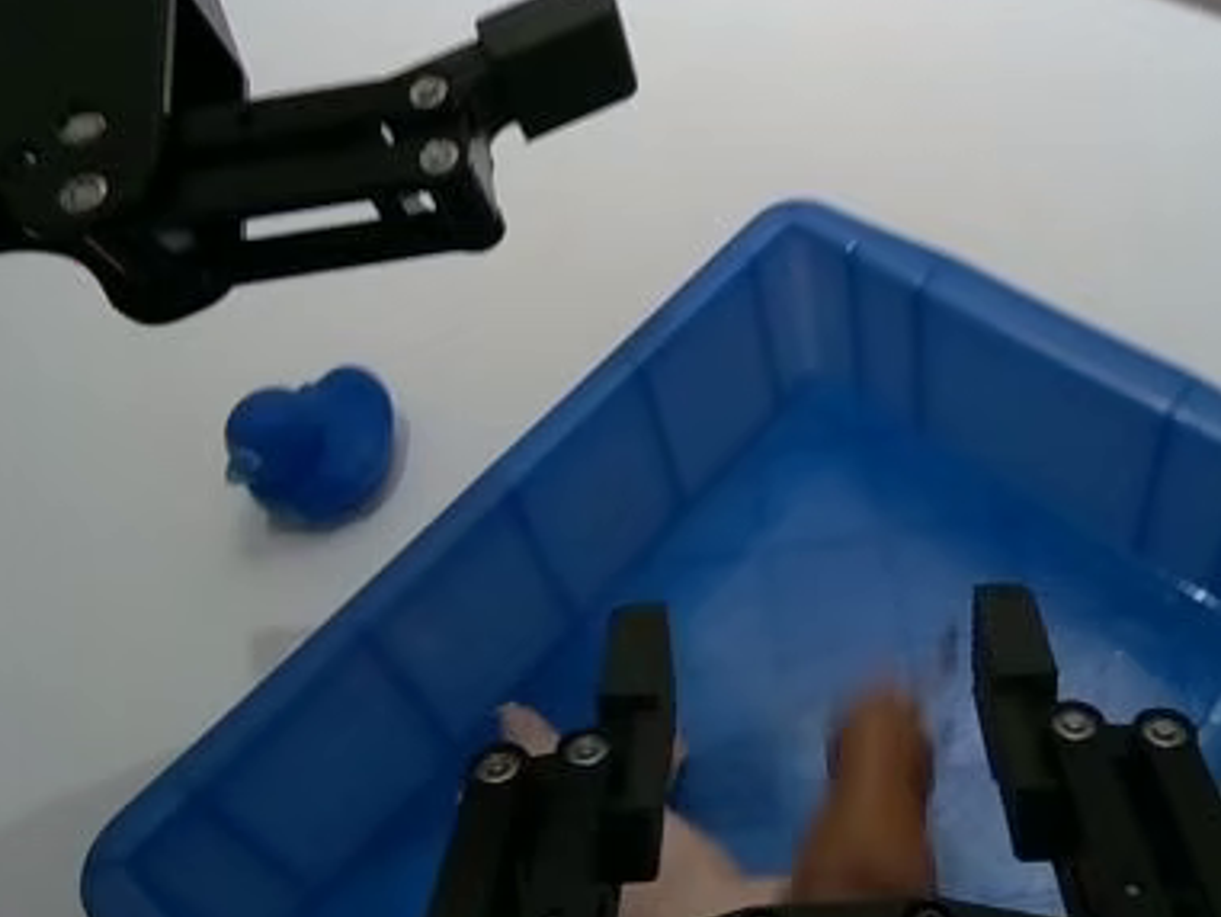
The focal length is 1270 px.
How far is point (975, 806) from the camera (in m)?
0.32
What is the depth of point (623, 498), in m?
0.35
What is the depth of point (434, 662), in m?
0.31
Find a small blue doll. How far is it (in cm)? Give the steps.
Pixel: (315, 450)
Opposite edges: (229, 479), (398, 430)
Size in pixels = √((398 - 229)² + (479 - 430)²) = 176 px
Actual size ≈ 5.2 cm
Distance from the camera = focal length · actual size / size in pixels = 1270 · 5.2 / 176 = 37.5 cm
